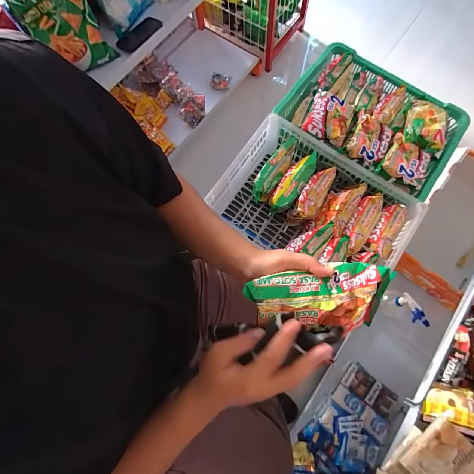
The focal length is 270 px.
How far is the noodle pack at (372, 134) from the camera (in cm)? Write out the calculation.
Opposite edges: (373, 115), (355, 160)
Real span ≈ 11.8 cm
Span in pixels = √((373 - 355)² + (160 - 115)²) = 48 px
Depth = focal length · real span / span in pixels = 270 · 11.8 / 48 = 66.4 cm
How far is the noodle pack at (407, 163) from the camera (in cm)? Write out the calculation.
Opposite edges: (413, 143), (393, 181)
Real span ≈ 10.4 cm
Span in pixels = √((413 - 393)² + (181 - 143)²) = 43 px
Depth = focal length · real span / span in pixels = 270 · 10.4 / 43 = 65.3 cm
